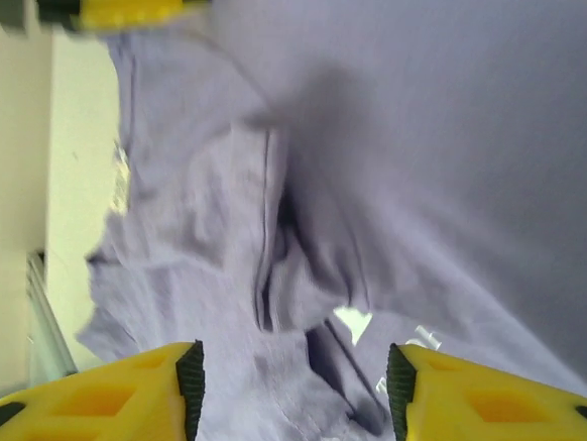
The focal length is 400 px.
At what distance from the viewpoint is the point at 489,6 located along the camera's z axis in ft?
0.34

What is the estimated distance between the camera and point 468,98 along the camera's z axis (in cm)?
10.9

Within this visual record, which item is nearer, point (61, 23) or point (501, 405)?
point (501, 405)

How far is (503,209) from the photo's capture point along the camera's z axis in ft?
0.34

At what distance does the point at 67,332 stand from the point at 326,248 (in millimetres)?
430

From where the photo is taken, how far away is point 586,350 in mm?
95

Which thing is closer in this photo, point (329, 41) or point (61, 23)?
point (329, 41)

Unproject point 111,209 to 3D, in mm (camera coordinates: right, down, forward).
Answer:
(-140, -9, 302)

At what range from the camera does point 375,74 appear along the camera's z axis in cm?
12.9

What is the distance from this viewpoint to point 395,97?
0.12 m

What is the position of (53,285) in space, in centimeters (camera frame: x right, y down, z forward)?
(-29.4, 7.9, 48.0)

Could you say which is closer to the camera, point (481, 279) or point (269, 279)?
point (481, 279)

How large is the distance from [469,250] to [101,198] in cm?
30.3

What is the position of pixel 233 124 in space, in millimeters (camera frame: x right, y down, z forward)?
(-28, -45, 186)

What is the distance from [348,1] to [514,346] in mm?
119

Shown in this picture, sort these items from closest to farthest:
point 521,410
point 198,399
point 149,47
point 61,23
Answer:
point 521,410 < point 198,399 < point 61,23 < point 149,47

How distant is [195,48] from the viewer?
20.4 centimetres

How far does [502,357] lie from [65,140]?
16.40 inches

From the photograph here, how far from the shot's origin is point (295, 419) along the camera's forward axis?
0.577 ft

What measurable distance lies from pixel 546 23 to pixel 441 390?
0.09 meters

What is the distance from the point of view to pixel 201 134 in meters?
0.21

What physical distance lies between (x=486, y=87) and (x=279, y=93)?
0.08 meters

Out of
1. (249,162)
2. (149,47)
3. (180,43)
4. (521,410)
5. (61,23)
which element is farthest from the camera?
(149,47)
